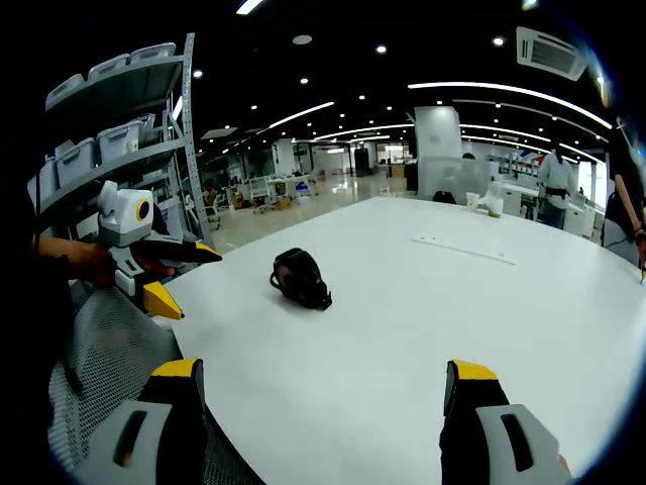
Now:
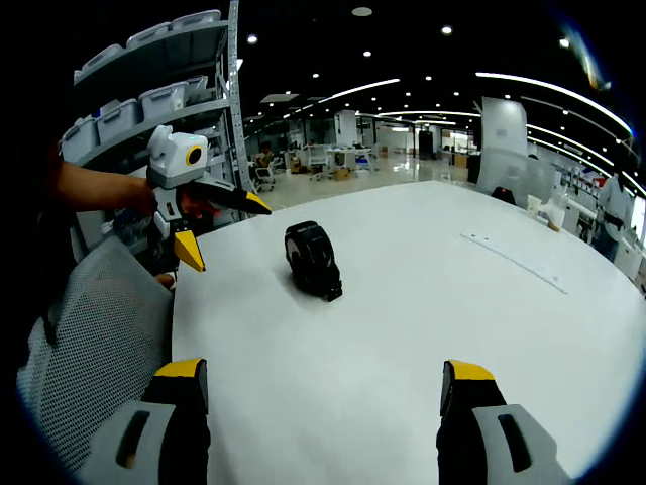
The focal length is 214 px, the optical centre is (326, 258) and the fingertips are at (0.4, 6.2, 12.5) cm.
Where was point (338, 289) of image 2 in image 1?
[328, 299]
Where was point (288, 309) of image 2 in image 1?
[286, 325]
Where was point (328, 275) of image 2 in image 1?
[318, 289]
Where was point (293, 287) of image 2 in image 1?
[287, 305]
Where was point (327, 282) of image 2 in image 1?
[318, 295]
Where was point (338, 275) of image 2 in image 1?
[326, 288]
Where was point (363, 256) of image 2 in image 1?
[337, 272]
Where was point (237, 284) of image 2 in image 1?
[234, 312]
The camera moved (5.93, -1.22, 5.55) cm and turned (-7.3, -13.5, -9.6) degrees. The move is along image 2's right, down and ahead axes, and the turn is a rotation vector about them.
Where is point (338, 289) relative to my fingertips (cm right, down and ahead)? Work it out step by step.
Same point in image 1: (328, 299)
Lens distortion: small
Corrected for the turn = (328, 299) rotated by (7.3, 13.5, 9.6) degrees = (374, 276)
Parallax in x = 374 − 338 = 36 px
Pixels from centre = 374 − 326 = 48 px
Depth = (focal length × move right − pixels from centre × move ahead) ÷ parallax = (214 × 5.93 − 48 × 5.55) ÷ 36 = (1269.02 − 266.4) ÷ 36 = 1002.62 ÷ 36 = 27.9 cm
Right of the camera = (x − centre x) × depth ÷ focal length = (338 − 326) × 27.9 ÷ 214 = 1.6 cm
Down from the camera = (y − centre y) × depth ÷ focal length = (289 − 258) × 27.9 ÷ 214 = 4.0 cm
Offset = (right, down, depth) − fingertips = (1.6, 4.0, 27.9) − (0.4, 6.2, 12.5) = (1.2, -2.2, 15.4) cm
Between the fingers? no
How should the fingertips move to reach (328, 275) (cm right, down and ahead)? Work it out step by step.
Same point in image 1: (318, 289)
Lens distortion: small
Corrected for the turn = (318, 289) rotated by (7.3, 13.5, 9.6) degrees = (366, 264)
Parallax in x = 366 − 328 = 38 px
Pixels from centre = 366 − 326 = 40 px
Depth = (focal length × move right − pixels from centre × move ahead) ÷ parallax = (214 × 5.93 − 40 × 5.55) ÷ 38 = (1269.02 − 222) ÷ 38 = 1047.02 ÷ 38 = 27.6 cm
Right of the camera = (x − centre x) × depth ÷ focal length = (328 − 326) × 27.6 ÷ 214 = 0.3 cm
Down from the camera = (y − centre y) × depth ÷ focal length = (275 − 258) × 27.6 ÷ 214 = 2.2 cm
Offset = (right, down, depth) − fingertips = (0.3, 2.2, 27.6) − (0.4, 6.2, 12.5) = (-0.1, -4.0, 15.1) cm
Between the fingers? no
